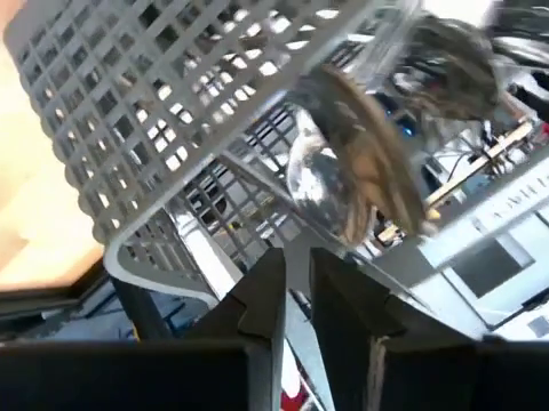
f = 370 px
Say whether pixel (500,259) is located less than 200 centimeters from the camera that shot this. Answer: no
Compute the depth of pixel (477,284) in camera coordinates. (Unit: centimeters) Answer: 345.0 centimeters
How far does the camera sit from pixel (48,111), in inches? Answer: 6.1 inches
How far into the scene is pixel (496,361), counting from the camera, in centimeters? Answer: 3.5 centimeters
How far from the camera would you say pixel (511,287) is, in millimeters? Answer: 3368 millimeters
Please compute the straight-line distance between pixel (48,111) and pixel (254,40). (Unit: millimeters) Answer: 97 millimeters
